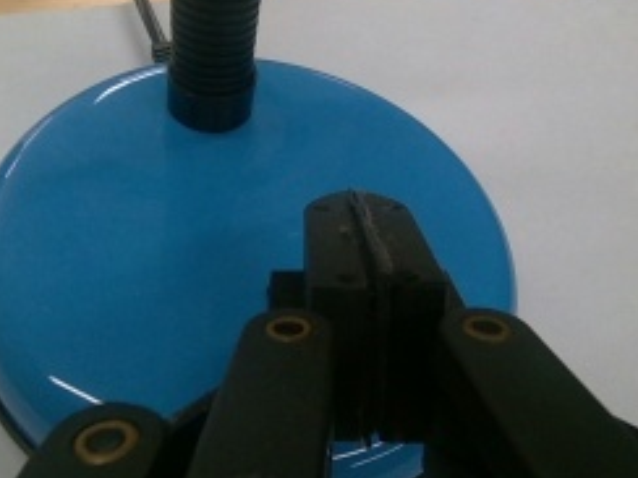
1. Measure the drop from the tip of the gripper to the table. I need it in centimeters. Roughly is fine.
5
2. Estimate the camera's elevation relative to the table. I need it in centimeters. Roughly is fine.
13
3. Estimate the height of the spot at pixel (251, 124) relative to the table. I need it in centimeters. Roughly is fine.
3
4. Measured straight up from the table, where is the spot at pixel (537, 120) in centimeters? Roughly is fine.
0
